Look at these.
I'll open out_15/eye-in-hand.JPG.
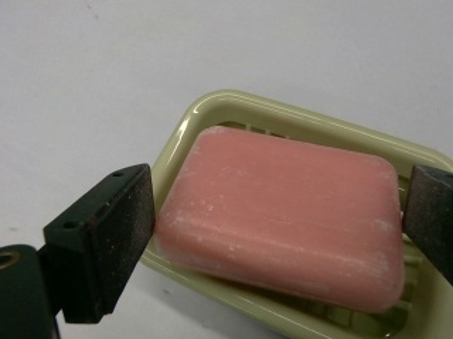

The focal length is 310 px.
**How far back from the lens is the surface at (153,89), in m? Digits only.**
0.193

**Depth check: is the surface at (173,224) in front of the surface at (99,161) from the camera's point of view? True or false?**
True

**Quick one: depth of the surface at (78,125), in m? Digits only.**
0.190

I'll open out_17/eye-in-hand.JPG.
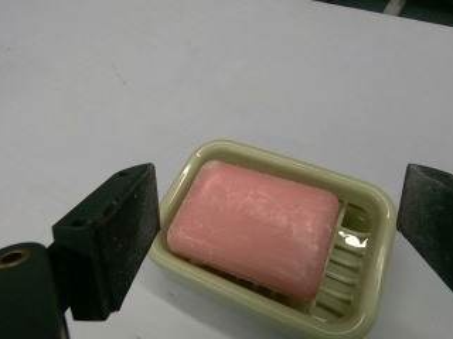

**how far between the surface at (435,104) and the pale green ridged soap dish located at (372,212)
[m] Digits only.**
0.128

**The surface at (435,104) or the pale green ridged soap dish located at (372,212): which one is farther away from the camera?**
surface at (435,104)

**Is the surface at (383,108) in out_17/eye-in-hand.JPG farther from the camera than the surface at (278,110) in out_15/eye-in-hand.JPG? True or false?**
True

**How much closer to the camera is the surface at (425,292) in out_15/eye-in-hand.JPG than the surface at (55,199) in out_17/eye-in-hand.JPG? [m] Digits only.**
0.131

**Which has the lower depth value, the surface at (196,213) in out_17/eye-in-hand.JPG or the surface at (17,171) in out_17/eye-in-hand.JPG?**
surface at (196,213) in out_17/eye-in-hand.JPG

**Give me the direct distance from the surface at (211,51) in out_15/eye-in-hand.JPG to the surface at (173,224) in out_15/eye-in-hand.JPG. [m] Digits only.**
0.142

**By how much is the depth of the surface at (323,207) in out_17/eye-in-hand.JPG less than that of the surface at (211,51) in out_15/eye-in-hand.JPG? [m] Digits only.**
0.051

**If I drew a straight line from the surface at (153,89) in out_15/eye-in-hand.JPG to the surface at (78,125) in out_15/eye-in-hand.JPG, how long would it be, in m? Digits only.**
0.049

